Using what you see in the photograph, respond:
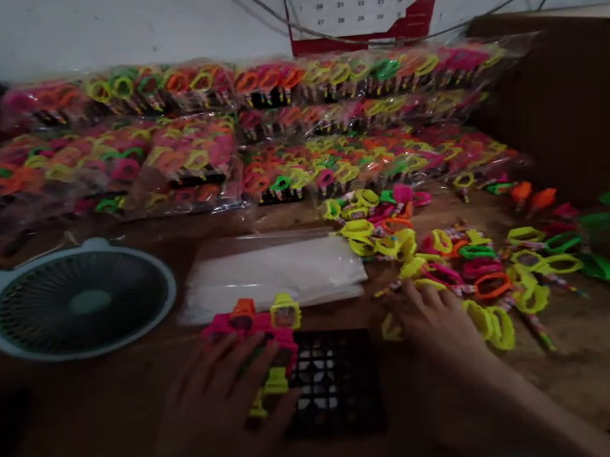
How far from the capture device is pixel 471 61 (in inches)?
19.32

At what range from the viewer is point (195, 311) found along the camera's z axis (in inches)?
17.86

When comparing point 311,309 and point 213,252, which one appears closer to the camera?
point 311,309

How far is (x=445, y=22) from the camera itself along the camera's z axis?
562mm

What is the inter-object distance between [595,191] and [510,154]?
483 millimetres

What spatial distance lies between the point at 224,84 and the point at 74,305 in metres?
0.562

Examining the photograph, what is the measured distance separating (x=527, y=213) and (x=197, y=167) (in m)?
0.658

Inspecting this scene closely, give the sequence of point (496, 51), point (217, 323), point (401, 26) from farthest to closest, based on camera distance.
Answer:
point (401, 26)
point (496, 51)
point (217, 323)

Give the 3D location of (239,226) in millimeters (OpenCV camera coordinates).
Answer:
(-127, -9, 541)

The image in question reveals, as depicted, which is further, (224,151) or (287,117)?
(287,117)

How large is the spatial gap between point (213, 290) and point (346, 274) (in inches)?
8.64

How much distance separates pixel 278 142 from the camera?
66.6cm

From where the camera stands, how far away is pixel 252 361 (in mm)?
280

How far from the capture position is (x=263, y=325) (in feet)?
1.077

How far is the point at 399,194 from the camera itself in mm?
533

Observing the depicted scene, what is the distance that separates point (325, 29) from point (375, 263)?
2.393 feet

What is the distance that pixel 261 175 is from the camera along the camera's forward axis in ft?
1.861

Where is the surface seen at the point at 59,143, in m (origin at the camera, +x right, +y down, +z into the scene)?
(-0.473, -0.222, 0.520)

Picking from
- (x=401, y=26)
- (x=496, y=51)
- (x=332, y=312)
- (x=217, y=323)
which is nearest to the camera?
(x=217, y=323)

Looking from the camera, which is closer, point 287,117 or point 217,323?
point 217,323

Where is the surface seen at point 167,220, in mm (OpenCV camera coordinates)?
(-247, -24, 504)

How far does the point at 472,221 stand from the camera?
51.8 centimetres

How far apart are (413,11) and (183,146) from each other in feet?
2.351
